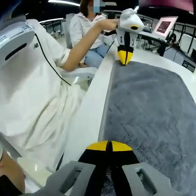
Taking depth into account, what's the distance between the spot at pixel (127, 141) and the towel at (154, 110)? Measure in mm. 97 millimetres
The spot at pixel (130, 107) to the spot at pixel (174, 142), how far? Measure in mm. 127 millimetres
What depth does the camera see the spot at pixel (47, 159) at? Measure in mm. 163 millimetres
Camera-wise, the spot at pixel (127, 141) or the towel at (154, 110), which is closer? the spot at pixel (127, 141)
